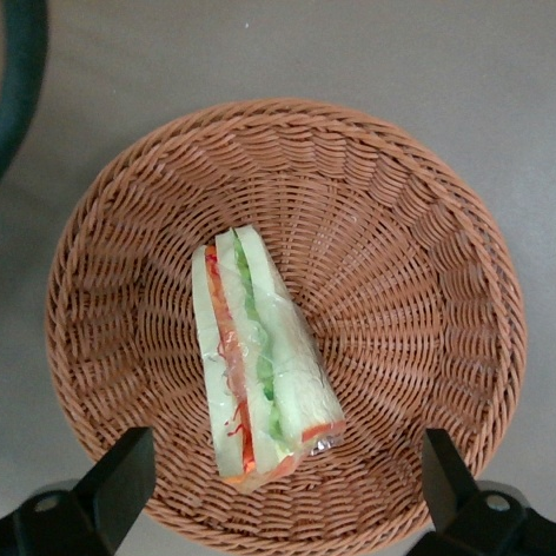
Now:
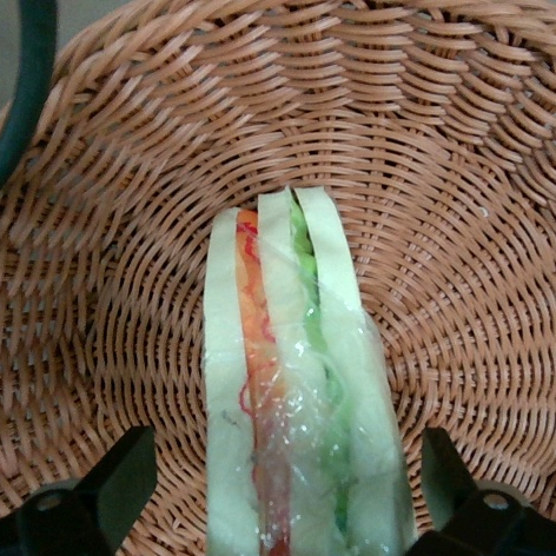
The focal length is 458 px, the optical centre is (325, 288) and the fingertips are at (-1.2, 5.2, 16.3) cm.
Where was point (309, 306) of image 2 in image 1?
[247, 297]
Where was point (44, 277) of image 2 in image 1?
[105, 304]
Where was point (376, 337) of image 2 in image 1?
[284, 307]
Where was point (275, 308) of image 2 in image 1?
[230, 301]
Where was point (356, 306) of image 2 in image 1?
[273, 293]
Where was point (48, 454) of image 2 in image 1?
[126, 406]
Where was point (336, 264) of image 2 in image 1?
[261, 271]
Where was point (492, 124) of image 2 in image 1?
[345, 168]
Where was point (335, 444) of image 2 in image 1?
[264, 363]
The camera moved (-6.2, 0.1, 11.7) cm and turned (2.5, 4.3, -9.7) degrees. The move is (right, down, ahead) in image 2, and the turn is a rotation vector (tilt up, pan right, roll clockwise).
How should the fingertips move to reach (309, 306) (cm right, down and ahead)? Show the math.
In image 1: (247, 297)
Lens distortion: small
Corrected for the turn = (247, 297) rotated by (-2.5, -4.3, 9.7) degrees = (209, 301)
Parallax in x = 209 - 309 = -100 px
Pixels from centre = 209 - 325 = -116 px
Depth = (focal length * move right - pixels from centre * move ahead) / parallax = (458 * (-6.2) - (-116) * 11.7) / (-100) = (-2839.6 - (-1357.2)) / (-100) = -1482.4 / (-100) = 14.8 cm
Right of the camera = (x - centre x) * depth / focal length = (309 - 325) * 14.8 / 458 = -0.5 cm
Down from the camera = (y - centre y) * depth / focal length = (306 - 288) * 14.8 / 458 = 0.6 cm
Offset = (right, down, depth) - fingertips = (-0.5, 0.6, 14.8) - (-1.2, 5.2, 16.3) = (0.7, -4.6, -1.5) cm
Between the fingers? no
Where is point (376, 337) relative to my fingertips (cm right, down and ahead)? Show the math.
In image 1: (284, 307)
Lens distortion: small
Corrected for the turn = (284, 307) rotated by (-2.5, -4.3, 9.7) degrees = (245, 317)
Parallax in x = 245 - 376 = -131 px
Pixels from centre = 245 - 325 = -80 px
Depth = (focal length * move right - pixels from centre * move ahead) / parallax = (458 * (-6.2) - (-80) * 11.7) / (-131) = (-2839.6 - (-936)) / (-131) = -1903.6 / (-131) = 14.5 cm
Right of the camera = (x - centre x) * depth / focal length = (376 - 325) * 14.5 / 458 = 1.6 cm
Down from the camera = (y - centre y) * depth / focal length = (337 - 288) * 14.5 / 458 = 1.6 cm
Offset = (right, down, depth) - fingertips = (1.6, 1.6, 14.5) - (-1.2, 5.2, 16.3) = (2.8, -3.6, -1.8) cm
Between the fingers? no
